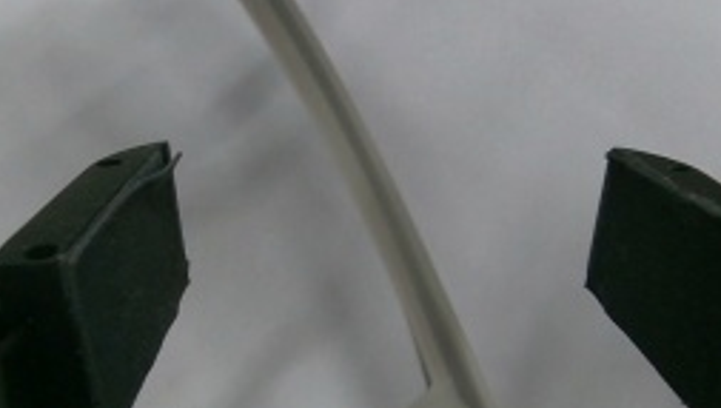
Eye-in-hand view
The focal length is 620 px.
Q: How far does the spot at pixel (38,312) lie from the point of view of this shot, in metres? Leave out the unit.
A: 0.074
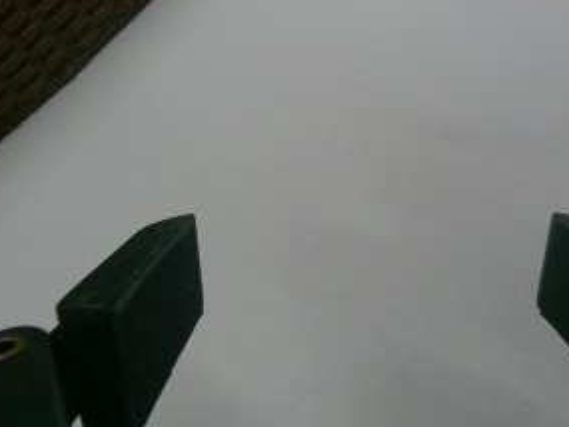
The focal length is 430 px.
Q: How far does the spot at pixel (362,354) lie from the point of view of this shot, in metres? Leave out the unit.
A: 0.179
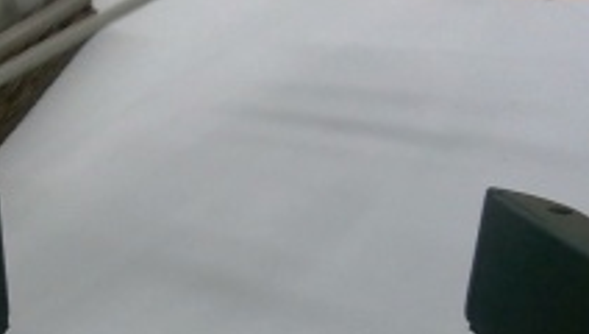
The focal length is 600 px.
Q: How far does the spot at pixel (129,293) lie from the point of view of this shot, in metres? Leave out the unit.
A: 0.317
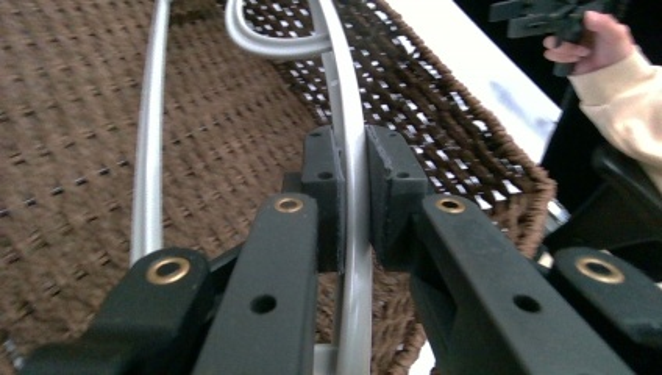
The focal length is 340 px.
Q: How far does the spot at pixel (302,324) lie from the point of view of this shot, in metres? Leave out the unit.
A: 0.049
